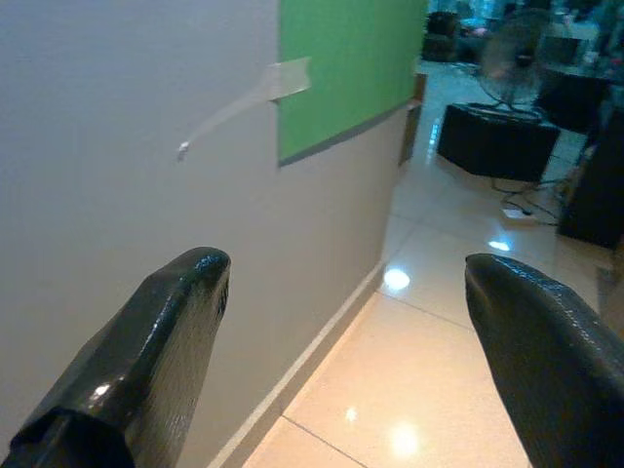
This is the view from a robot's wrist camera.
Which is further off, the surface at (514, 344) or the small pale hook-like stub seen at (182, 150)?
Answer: small pale hook-like stub seen at (182, 150)
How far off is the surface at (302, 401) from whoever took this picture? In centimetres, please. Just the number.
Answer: 93.1
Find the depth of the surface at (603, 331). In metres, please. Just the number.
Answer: 0.066
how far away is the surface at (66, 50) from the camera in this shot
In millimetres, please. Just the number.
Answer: 288
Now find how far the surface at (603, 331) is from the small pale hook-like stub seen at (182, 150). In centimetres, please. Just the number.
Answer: 41.0
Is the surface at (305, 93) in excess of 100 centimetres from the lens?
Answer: no
